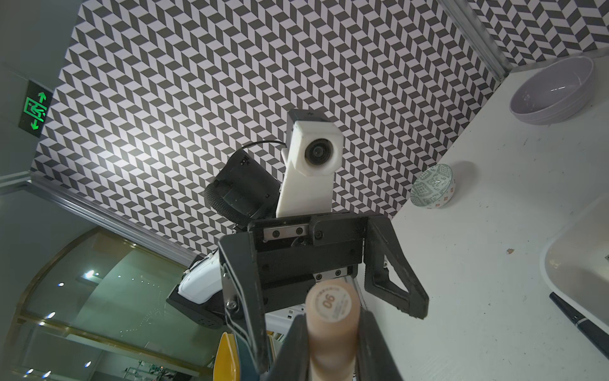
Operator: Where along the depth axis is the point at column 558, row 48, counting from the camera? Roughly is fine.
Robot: around 46 centimeters
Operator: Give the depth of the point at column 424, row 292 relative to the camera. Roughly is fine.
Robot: around 13 centimeters
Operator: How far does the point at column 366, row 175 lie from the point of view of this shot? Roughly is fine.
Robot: around 67 centimeters
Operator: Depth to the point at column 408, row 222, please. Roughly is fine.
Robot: around 60 centimeters
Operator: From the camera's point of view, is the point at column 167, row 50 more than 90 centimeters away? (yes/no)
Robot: no
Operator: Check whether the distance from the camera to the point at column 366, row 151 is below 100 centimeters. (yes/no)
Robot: yes
